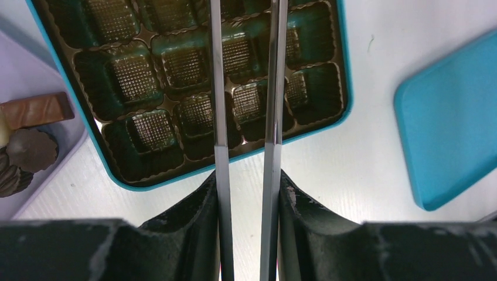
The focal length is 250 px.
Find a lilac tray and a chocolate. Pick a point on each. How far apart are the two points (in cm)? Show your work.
Lilac tray: pixel (30, 79), depth ≈ 17.3 cm
Chocolate: pixel (38, 110), depth ≈ 16.8 cm
Gap across the image ≈ 2.5 cm
Depth gap = 17.3 − 16.8 = 0.5 cm
Straight-line distance = √(gap across the image² + depth gap²) = √(2.5² + 0.5²) = 2.5 cm
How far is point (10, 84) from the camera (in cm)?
17.1
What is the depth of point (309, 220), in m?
0.075
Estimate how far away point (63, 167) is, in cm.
19.6
